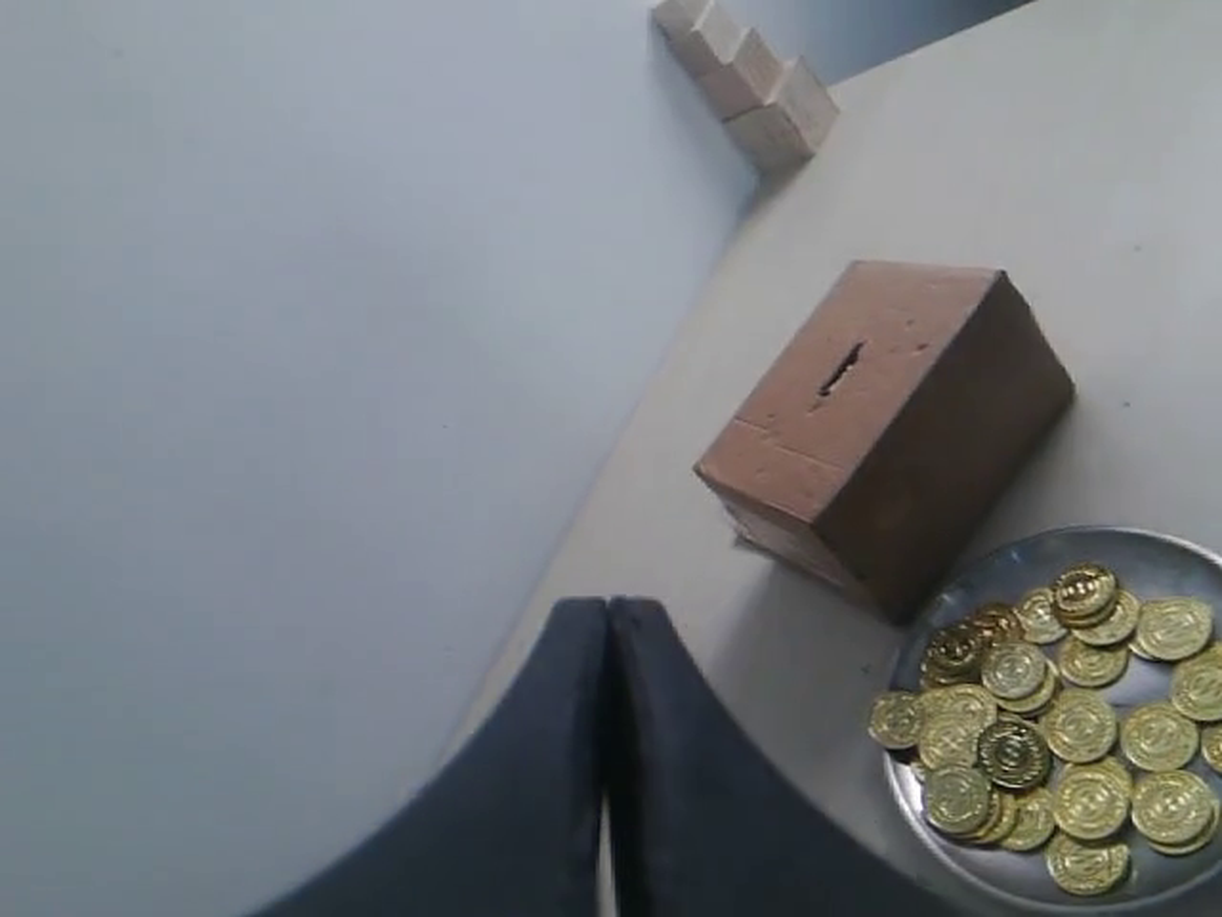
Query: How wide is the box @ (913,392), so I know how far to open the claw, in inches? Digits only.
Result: 9
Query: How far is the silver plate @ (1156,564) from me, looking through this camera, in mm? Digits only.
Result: 480
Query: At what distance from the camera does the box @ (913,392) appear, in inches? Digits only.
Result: 21
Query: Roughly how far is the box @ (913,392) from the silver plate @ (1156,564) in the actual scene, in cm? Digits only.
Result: 15
